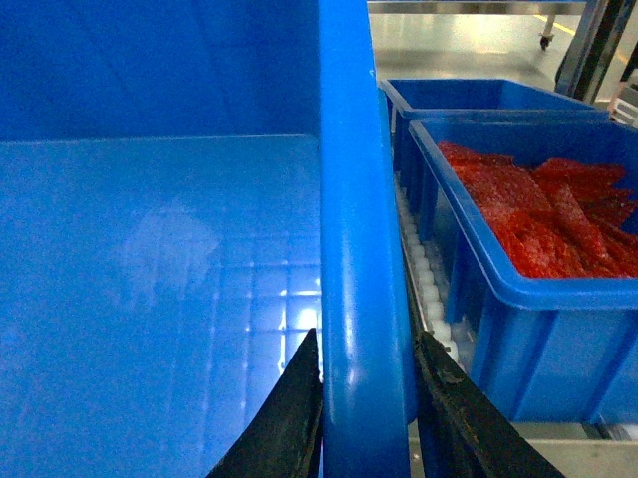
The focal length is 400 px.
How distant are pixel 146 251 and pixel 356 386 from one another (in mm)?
225

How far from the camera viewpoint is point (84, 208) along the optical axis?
10.93 inches

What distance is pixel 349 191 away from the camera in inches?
3.74

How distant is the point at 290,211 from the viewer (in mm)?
276

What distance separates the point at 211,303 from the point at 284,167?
0.353ft

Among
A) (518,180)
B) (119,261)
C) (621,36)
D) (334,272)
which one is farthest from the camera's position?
(621,36)

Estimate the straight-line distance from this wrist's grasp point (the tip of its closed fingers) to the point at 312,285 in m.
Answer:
0.153

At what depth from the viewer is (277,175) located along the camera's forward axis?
285 mm

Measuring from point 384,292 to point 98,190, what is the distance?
26.7 centimetres

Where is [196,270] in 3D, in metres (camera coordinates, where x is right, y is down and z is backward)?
(-0.083, 0.015, -0.259)

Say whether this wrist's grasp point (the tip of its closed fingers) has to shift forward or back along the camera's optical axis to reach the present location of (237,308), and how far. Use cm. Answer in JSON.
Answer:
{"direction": "forward", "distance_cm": 14.6}

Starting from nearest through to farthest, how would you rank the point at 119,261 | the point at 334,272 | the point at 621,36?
1. the point at 334,272
2. the point at 119,261
3. the point at 621,36

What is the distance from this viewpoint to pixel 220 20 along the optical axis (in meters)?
0.222

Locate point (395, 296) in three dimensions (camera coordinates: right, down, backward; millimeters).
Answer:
(15, 11, -88)

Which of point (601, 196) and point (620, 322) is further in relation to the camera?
point (601, 196)

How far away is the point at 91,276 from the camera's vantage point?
0.849 ft

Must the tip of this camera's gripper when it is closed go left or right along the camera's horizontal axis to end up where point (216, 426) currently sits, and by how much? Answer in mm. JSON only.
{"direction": "left", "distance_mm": 67}

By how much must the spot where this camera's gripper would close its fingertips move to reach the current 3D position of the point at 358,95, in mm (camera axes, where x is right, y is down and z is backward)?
(0, -64, -8)

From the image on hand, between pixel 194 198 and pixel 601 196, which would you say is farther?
pixel 601 196

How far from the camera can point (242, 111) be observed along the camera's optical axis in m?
0.282

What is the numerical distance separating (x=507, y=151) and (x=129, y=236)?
692mm

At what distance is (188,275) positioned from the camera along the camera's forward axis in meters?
0.257

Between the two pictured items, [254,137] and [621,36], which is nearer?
[254,137]

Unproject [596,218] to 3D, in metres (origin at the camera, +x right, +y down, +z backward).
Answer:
(0.399, -0.042, -0.588)

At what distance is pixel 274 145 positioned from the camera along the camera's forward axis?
293 mm

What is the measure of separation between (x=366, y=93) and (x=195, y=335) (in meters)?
0.185

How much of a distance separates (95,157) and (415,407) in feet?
0.995
